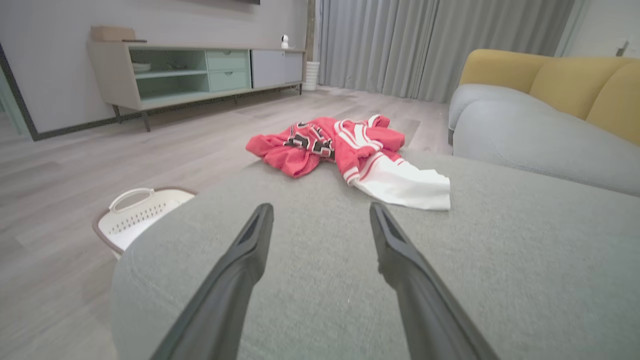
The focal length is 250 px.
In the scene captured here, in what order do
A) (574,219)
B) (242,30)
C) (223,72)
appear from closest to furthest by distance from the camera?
(574,219), (223,72), (242,30)

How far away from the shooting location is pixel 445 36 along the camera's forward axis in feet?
10.000

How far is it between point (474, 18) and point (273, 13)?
2397mm

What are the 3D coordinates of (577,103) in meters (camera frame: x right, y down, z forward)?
(1.511, -0.513, 1.353)

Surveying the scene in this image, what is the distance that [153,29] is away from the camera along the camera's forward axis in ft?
5.467

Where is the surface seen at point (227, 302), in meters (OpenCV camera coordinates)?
(-0.024, 0.029, 0.064)

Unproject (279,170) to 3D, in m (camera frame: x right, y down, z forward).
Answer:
(-0.062, -0.031, 0.373)

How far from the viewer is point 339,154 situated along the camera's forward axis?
0.349m

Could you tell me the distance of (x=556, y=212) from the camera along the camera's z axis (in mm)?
287

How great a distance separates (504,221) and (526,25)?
3778 mm

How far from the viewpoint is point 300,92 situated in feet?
10.126

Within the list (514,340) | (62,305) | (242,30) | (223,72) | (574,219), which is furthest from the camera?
(242,30)

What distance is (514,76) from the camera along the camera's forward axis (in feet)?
7.274

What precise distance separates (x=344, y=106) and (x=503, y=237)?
2.584 metres

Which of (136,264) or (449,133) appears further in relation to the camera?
(449,133)

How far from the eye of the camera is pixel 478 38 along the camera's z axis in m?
2.911

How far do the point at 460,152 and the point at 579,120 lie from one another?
1.903 feet

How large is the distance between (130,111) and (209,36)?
3.057 feet

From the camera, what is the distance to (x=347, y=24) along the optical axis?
3.491 meters

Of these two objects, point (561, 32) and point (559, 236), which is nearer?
point (559, 236)

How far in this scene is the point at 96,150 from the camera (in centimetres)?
127.1

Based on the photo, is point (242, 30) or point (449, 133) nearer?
point (449, 133)

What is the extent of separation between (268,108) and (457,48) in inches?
101.54
